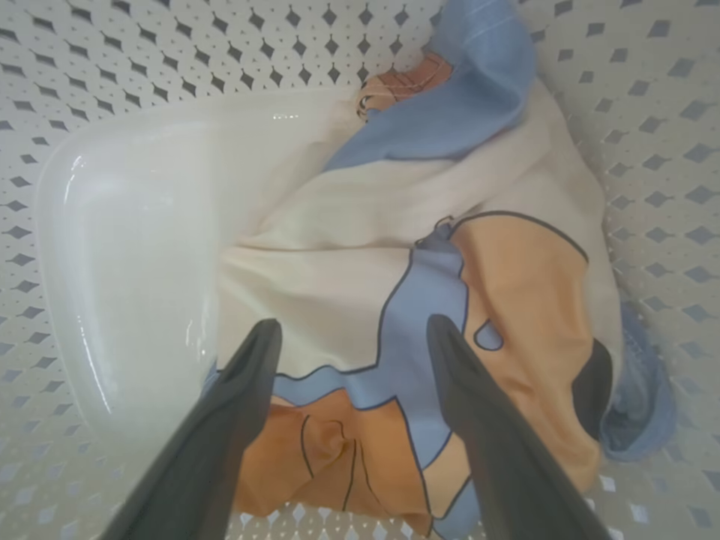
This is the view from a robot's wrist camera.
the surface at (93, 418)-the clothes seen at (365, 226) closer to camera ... the clothes seen at (365, 226)
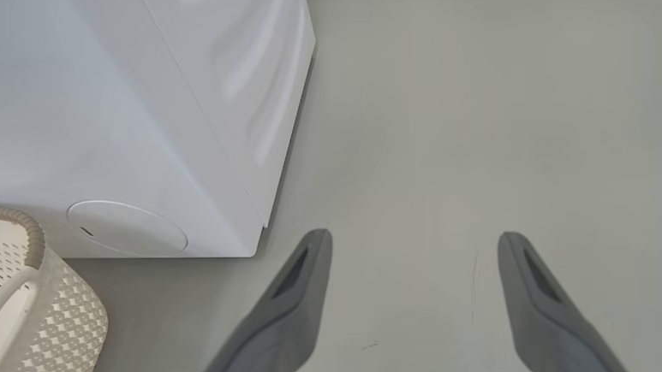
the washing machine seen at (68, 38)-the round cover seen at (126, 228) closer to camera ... the washing machine
